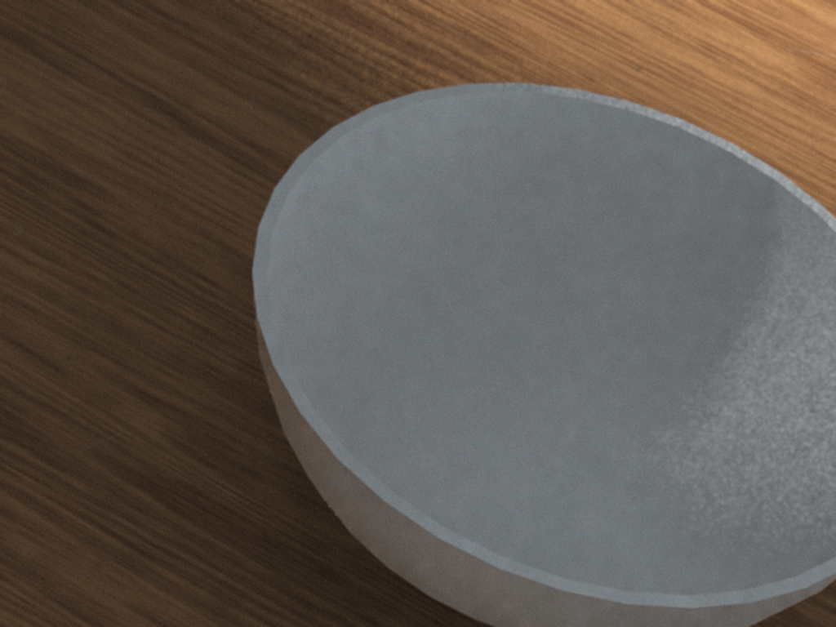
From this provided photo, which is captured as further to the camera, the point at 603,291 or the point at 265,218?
the point at 603,291

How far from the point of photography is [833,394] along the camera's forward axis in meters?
0.61

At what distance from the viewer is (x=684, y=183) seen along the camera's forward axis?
24.68 inches

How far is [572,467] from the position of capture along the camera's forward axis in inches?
24.08

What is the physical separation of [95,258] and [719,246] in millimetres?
139

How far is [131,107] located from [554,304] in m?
0.11

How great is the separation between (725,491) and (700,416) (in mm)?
20

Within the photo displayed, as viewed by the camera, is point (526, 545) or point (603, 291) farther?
point (603, 291)

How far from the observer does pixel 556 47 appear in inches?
28.23

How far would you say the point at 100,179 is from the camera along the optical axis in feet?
2.11

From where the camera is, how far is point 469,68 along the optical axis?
2.306 feet

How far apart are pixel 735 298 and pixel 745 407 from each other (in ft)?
0.08

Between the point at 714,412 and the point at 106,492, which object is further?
the point at 714,412

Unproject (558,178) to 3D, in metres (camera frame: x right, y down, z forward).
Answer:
(0.032, -0.030, 0.629)

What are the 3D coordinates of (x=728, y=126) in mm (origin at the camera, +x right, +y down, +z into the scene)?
(79, -48, 712)

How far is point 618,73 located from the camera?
716 millimetres

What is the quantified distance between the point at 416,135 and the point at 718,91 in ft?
0.45

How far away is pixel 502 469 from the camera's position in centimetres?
60.6

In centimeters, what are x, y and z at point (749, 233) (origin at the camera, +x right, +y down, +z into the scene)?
(7.4, -1.8, 62.4)

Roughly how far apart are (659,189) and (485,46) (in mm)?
98

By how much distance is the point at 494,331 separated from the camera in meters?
0.63
